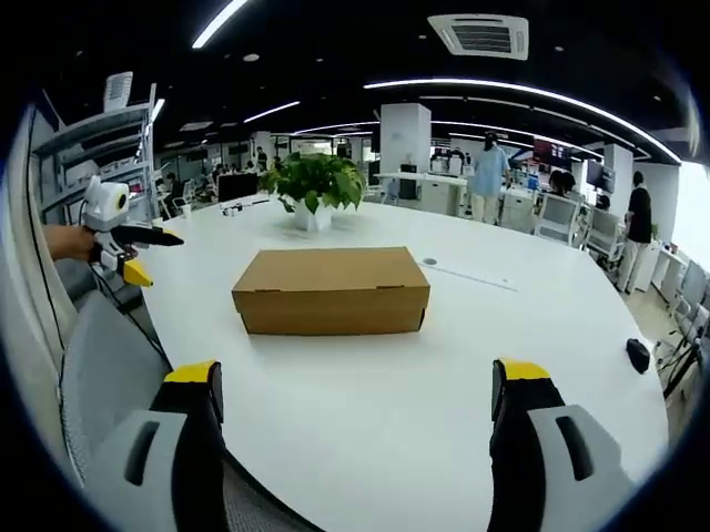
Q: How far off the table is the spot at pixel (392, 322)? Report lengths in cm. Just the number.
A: 2.5
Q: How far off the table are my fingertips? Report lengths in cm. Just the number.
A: 15.9
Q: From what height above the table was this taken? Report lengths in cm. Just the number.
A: 26.4
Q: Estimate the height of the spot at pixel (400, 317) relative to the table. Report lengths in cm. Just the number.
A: 3.5
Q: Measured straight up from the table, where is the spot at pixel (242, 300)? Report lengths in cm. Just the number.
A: 7.3
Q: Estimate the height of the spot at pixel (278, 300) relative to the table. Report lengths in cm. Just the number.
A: 7.4
